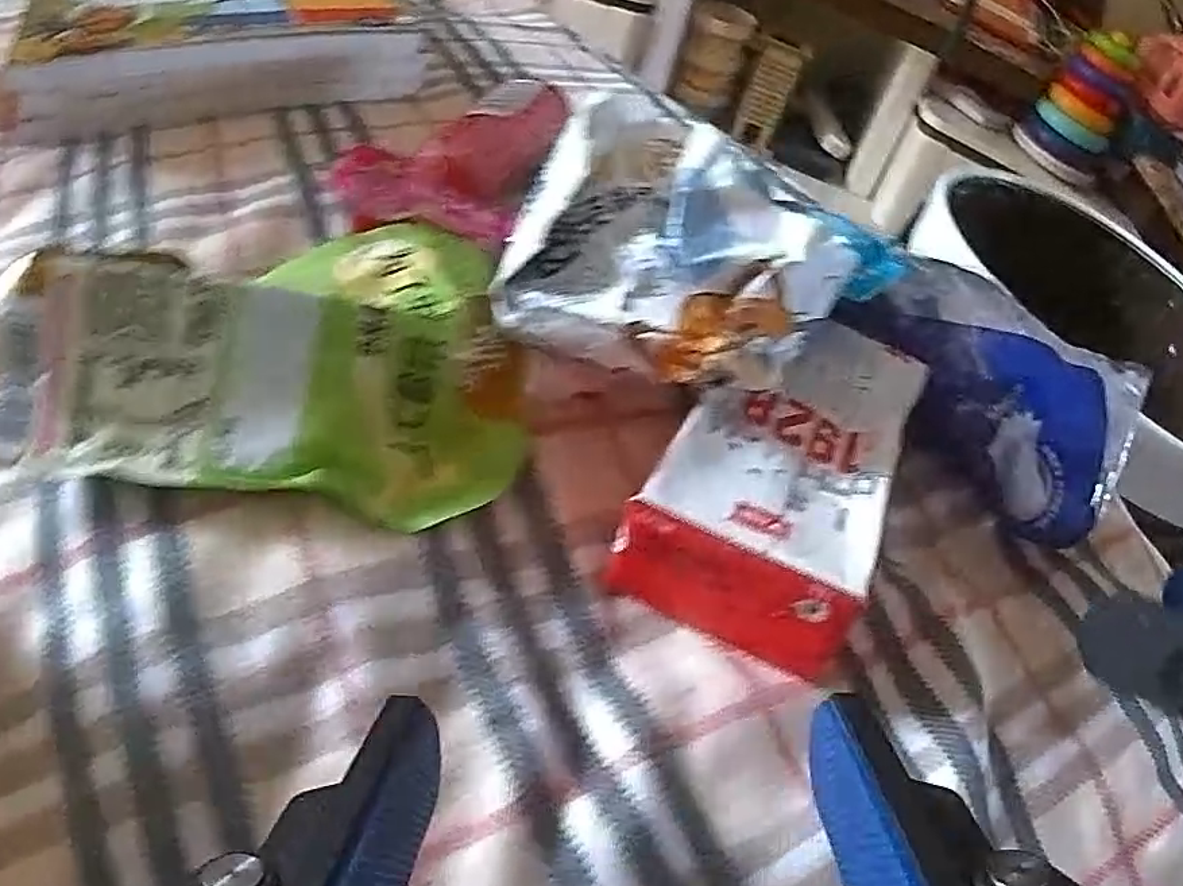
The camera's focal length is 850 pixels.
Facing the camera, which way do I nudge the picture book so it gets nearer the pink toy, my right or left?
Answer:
left
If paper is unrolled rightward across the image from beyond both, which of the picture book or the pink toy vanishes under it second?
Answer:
the pink toy
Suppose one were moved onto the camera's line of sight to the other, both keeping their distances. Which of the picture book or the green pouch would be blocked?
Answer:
the picture book
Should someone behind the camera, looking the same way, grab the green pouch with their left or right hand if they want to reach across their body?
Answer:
right
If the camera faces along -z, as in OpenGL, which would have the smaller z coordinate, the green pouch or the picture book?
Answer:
the picture book
